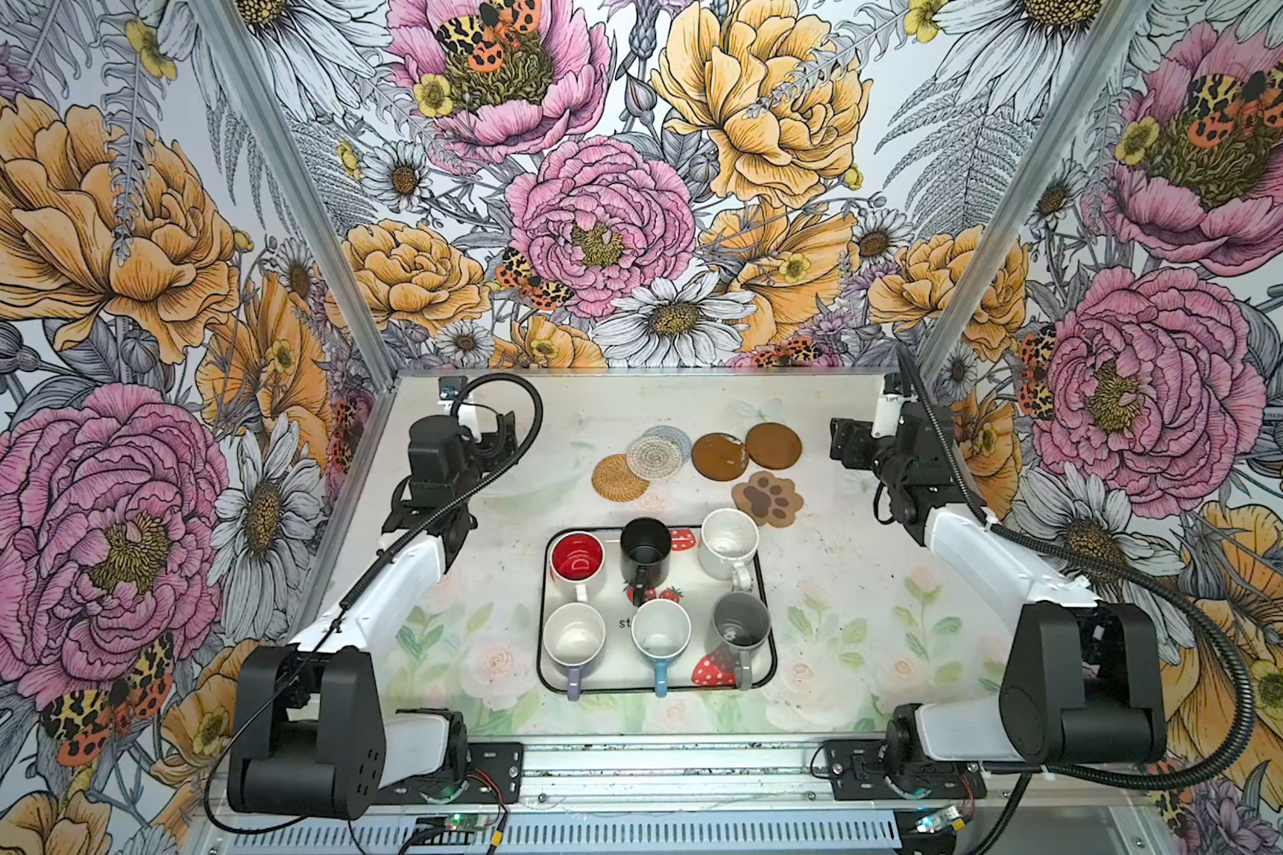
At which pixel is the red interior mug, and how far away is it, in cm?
(578, 557), 93.2 cm
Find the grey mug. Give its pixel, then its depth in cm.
(741, 620), 85.2 cm
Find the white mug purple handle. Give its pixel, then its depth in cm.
(575, 633), 86.0 cm
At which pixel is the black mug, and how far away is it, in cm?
(645, 543), 92.1 cm
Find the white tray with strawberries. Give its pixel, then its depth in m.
(593, 632), 0.854 m
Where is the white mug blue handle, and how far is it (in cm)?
(661, 632), 85.8 cm
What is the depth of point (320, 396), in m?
1.035
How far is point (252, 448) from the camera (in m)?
0.841
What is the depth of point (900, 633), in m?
0.885
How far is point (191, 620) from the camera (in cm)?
72.5
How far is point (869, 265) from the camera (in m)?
1.091
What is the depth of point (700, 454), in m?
1.099
